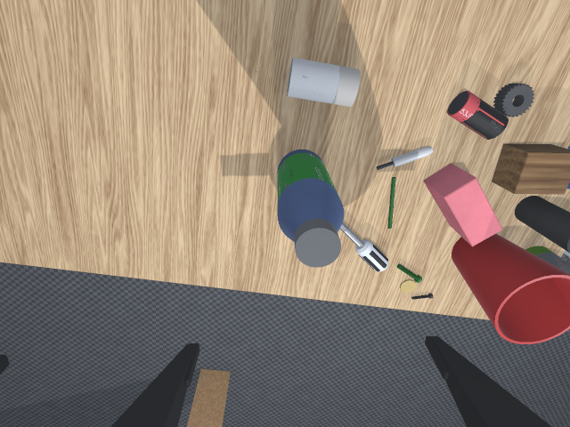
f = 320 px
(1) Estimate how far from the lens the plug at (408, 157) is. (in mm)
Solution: 330
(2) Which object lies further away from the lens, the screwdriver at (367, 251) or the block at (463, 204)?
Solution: screwdriver
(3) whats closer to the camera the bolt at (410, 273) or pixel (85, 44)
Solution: pixel (85, 44)
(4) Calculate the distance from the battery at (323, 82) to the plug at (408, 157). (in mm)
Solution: 124
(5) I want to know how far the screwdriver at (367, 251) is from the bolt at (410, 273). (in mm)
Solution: 77
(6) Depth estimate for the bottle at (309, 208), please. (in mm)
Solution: 220
